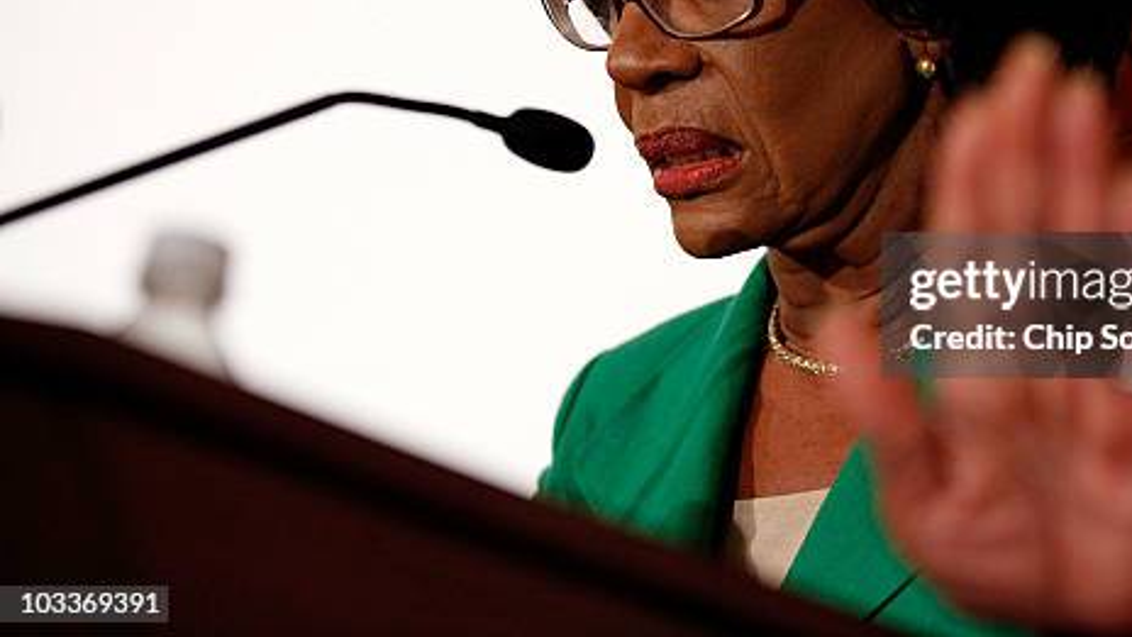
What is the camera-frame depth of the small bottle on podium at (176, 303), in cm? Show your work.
Edge pixels: (179, 230), (180, 362)
Physical size parallel to the image plane ≈ 5.6 cm
Apparent size = √((180 - 179)² + (362 - 230)²) = 132 px
Focal length ≈ 7210 px
Depth = focal length × physical size / apparent size = 7210 × 5.6 / 132 = 305.9 cm
